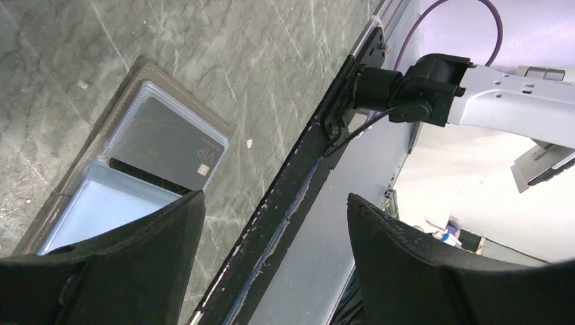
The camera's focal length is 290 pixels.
Q: Could you estimate how far the spot seen at 102,210 is from the camera?
A: Roughly 7.6 inches.
Q: Less than 2 inches from the camera: is that where the spot at 109,290 is? Answer yes or no.
A: No.
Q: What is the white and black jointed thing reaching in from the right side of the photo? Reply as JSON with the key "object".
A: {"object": "robot arm"}
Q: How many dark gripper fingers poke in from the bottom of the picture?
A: There are two dark gripper fingers.
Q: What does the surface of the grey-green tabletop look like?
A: It has a mottled, stone-like look with pale streaks running across it.
